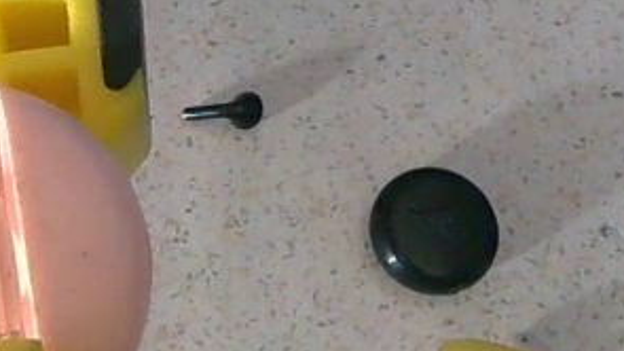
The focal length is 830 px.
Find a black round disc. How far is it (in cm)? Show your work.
Location: (432, 229)
Opposite edges: (369, 231), (498, 231)
Size in the image = 498 − 369 = 129 px
Real size ≈ 4.9 cm
Distance from the camera = focal length × real size ÷ size in the image = 830 × 4.9 ÷ 129 = 31.5 cm
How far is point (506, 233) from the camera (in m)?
0.332
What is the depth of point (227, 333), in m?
0.310
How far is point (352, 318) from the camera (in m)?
0.314
